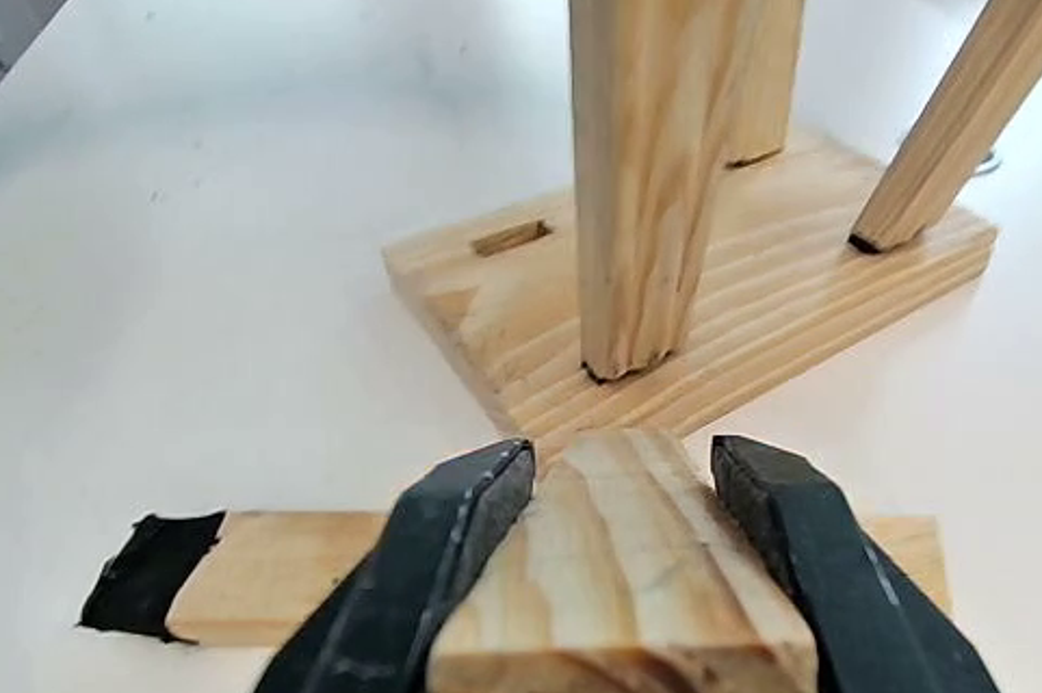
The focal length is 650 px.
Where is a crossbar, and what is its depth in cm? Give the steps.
Location: (620, 620)
Edge pixels: (453, 613), (797, 611)
Apparent size = sqrt((797 - 453)^2 + (613 - 611)^2) = 344 px
Actual size ≈ 3.3 cm
Depth = focal length * actual size / apparent size = 650 * 3.3 / 344 = 6.2 cm
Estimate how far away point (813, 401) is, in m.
0.247
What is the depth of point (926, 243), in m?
0.275
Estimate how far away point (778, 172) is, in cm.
31.4
